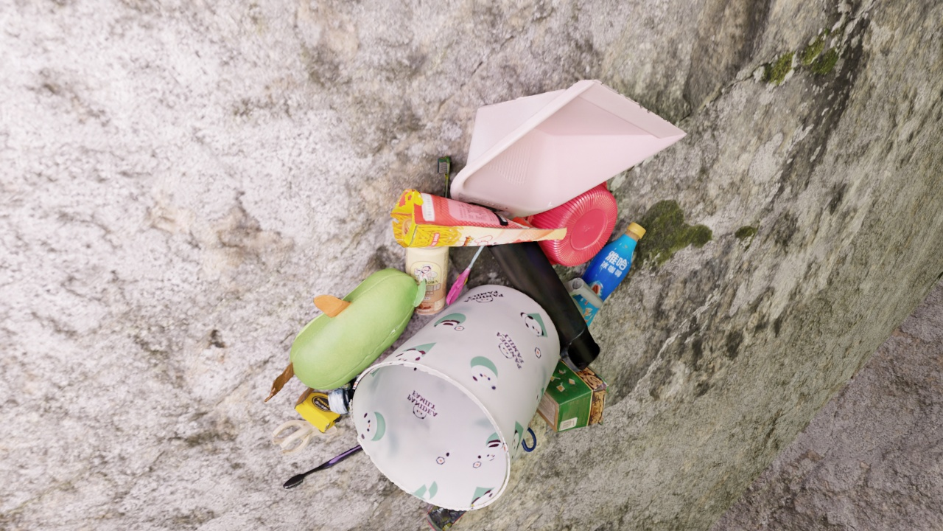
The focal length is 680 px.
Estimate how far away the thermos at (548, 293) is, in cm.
102.3
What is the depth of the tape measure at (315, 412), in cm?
95.4
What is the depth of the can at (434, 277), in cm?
93.8
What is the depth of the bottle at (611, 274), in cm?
120.8
